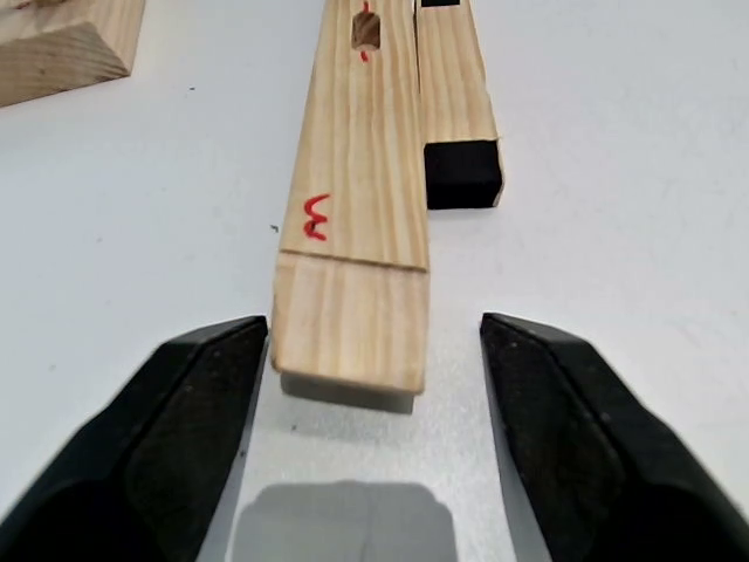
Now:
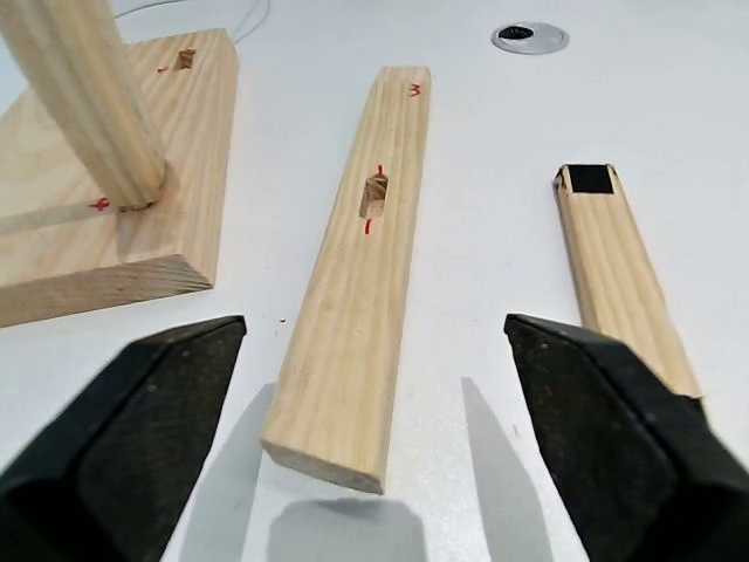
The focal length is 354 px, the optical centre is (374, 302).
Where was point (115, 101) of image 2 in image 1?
out of view
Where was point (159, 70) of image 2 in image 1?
out of view
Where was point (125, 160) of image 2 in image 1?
out of view
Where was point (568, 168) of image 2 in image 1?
out of view
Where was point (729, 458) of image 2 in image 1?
on the gripper
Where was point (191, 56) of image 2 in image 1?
out of view
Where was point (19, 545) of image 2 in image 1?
on the gripper
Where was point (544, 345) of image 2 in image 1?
on the gripper
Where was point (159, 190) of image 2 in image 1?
out of view
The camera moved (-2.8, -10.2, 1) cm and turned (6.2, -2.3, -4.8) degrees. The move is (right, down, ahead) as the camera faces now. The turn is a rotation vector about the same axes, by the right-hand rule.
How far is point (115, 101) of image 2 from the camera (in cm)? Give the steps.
In image 1: out of view, so can't triangulate
Estimated depth ~ 12.4 cm
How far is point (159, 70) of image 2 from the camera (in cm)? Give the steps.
In image 1: out of view, so can't triangulate
Estimated depth ~ 23.2 cm
